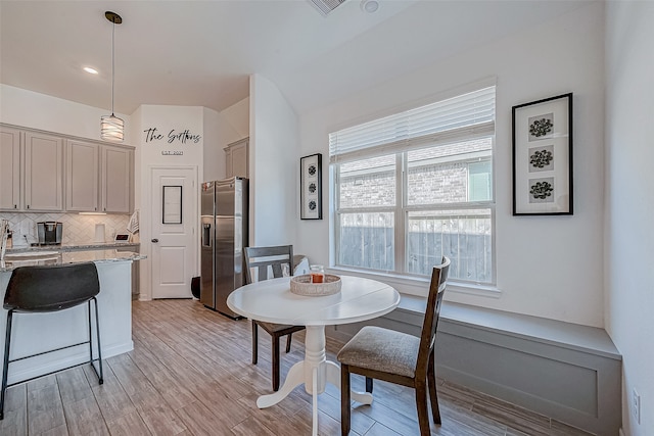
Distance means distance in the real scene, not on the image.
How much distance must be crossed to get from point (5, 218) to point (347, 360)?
5.02 meters

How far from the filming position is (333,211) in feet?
11.7

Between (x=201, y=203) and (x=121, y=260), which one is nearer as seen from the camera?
(x=121, y=260)

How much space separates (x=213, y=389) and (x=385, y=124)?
9.55ft

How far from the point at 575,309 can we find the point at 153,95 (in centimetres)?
541

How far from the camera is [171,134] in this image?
4.48 metres

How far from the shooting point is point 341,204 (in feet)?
11.6

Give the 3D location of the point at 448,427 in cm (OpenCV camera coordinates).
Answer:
(73, 125, 166)

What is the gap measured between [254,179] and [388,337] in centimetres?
249

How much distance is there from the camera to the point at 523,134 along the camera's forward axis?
7.07ft

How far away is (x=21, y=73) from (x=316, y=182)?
153 inches

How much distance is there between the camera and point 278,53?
3123 mm

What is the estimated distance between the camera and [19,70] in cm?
342

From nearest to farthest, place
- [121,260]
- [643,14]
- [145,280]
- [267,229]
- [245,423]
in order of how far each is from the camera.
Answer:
[643,14] < [245,423] < [121,260] < [267,229] < [145,280]

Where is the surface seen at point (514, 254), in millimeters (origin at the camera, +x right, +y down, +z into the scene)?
(1501, 294, 2225)

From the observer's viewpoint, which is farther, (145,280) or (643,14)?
(145,280)

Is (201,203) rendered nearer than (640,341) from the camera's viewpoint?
No

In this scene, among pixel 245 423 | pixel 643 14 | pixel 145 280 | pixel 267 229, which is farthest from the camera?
pixel 145 280

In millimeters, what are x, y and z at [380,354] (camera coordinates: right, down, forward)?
(294, 751, 1523)

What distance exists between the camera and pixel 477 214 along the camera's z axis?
2469mm

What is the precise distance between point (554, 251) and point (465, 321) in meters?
0.83

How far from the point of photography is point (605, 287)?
186 centimetres

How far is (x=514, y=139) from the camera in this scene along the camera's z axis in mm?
2197
